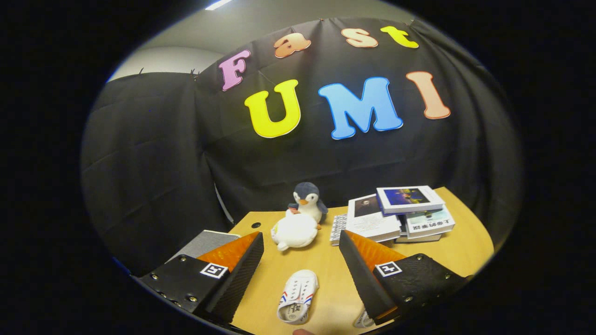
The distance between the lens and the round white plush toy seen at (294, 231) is 49.6 centimeters.
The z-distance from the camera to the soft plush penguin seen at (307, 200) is 57.6 centimeters.
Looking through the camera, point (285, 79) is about 65.1 centimeters away.
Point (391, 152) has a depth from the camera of 60.2 centimeters.
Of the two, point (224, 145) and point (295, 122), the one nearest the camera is point (295, 122).
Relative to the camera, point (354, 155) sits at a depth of 67.0 centimeters.
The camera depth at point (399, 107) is 51.8 centimeters.
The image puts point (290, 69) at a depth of 62.3 centimeters.
